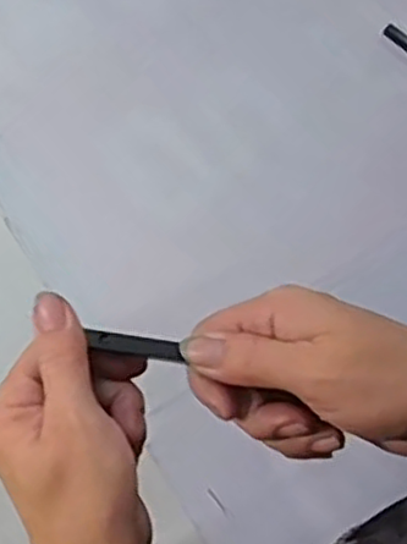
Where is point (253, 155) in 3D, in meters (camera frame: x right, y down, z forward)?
(0.040, -0.095, 0.638)

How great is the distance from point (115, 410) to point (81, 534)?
0.05 metres

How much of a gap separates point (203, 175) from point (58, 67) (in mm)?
152

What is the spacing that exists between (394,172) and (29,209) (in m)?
0.29

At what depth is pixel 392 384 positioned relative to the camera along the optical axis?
0.31 metres

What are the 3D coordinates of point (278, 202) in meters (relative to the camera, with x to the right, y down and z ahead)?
(0.058, -0.057, 0.633)

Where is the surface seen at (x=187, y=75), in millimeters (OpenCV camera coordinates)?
(-13, -164, 641)

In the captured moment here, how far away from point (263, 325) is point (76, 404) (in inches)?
3.26

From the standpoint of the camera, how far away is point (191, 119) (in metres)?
0.64

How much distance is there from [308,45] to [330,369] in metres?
0.43

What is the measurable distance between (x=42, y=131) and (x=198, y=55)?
147mm

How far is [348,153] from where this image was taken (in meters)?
0.65

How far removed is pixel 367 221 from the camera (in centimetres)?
63.8

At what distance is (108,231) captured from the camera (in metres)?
0.60

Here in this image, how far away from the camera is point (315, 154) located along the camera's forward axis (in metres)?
0.65

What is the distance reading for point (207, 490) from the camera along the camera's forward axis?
0.53 metres

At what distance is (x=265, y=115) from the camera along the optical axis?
646 millimetres

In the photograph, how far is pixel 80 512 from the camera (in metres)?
0.30
